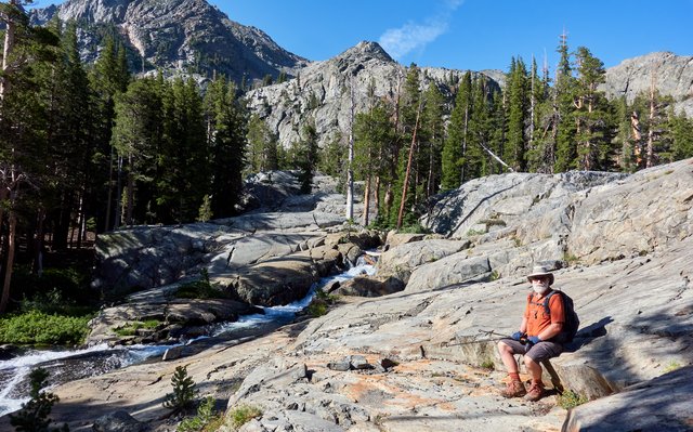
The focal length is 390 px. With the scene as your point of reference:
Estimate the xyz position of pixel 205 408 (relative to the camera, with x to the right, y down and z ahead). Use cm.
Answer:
(-232, 317, 648)

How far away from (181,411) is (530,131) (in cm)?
5059

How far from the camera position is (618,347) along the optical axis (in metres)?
5.23

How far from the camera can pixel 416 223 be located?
36.4 m

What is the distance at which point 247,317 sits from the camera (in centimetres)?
1941

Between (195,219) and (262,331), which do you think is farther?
(195,219)

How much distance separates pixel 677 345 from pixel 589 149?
120ft

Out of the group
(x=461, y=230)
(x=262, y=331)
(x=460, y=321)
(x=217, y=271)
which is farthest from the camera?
(x=461, y=230)

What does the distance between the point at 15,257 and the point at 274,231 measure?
18.6m

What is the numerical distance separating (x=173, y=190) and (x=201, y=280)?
15.3 m

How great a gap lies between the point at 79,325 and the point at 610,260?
20.6 m

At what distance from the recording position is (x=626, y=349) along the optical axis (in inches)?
202

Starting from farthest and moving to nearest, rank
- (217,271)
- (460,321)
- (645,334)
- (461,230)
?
(461,230) > (217,271) > (460,321) > (645,334)

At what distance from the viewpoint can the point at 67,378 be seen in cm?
1246

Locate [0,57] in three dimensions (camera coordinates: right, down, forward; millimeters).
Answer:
(-16534, -7555, 18828)

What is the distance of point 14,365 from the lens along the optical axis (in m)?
13.5

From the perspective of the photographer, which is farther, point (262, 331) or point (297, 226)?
point (297, 226)

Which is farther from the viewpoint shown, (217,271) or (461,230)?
(461,230)

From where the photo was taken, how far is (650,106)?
40062 mm

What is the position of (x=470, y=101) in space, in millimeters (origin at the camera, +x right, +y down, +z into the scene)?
(20436, -18919, 64938)

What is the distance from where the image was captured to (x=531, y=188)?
31.2 m

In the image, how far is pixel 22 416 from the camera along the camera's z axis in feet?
23.0

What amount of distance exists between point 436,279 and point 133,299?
15.5m
